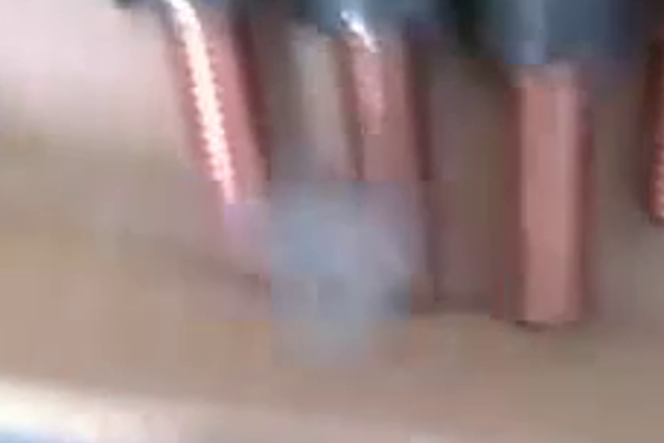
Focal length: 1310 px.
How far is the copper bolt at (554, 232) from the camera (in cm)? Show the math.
Actual size ≈ 2.8 cm
Edge pixels: (551, 68), (557, 324)
Size in pixels = √((557 - 551)² + (324 - 68)²) = 256 px
Depth = focal length · actual size / size in pixels = 1310 · 2.8 / 256 = 14.3 cm
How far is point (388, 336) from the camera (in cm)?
14.7
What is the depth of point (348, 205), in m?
0.146
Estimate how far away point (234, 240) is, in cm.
14.9
